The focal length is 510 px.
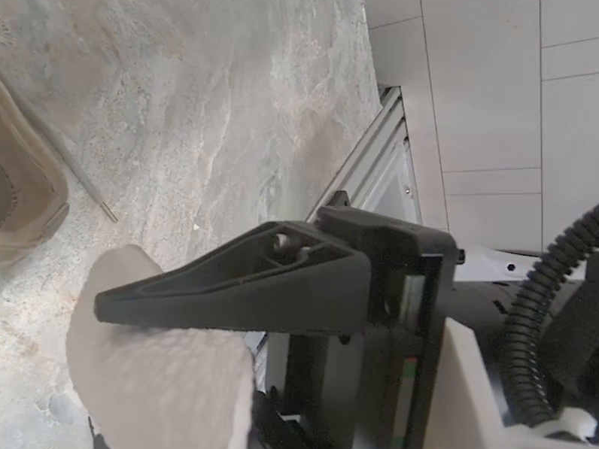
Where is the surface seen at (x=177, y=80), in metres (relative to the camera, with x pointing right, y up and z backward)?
(-0.096, 0.102, -0.385)

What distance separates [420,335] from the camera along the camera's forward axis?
0.157 metres

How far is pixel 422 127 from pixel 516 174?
0.137 meters

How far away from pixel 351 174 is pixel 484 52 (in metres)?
0.223

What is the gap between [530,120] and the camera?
0.734 m

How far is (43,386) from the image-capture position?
28.3 cm

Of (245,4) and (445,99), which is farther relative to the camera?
(445,99)

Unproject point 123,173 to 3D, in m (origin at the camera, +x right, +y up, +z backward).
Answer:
(-0.125, 0.033, -0.338)

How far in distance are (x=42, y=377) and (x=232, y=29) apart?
30.7 centimetres

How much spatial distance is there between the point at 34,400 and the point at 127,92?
202 mm

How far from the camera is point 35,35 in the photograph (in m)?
0.277

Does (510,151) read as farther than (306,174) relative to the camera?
Yes

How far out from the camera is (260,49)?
1.568ft

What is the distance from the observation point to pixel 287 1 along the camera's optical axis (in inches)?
20.31

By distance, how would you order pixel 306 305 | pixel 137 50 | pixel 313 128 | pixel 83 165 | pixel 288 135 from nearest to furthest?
pixel 306 305 → pixel 83 165 → pixel 137 50 → pixel 288 135 → pixel 313 128

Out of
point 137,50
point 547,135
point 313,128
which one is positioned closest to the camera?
point 137,50

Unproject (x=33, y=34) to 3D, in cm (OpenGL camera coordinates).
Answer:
(-15.6, 10.4, -27.6)

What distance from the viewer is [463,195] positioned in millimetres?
822

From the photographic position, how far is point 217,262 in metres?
0.141

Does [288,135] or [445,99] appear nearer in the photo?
[288,135]

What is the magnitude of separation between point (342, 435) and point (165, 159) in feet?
0.891

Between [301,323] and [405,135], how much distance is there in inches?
27.26

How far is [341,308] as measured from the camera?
13.9cm
